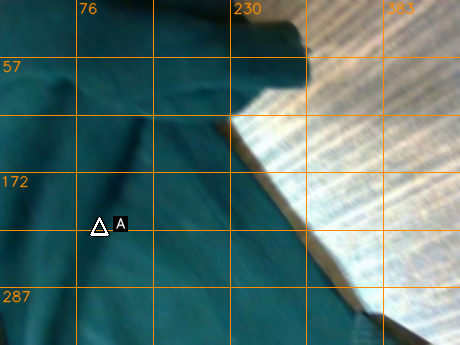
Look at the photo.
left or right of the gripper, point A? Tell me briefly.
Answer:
Easy: left.
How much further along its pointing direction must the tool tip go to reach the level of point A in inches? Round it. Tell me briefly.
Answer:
3 inches in the pointing direction.
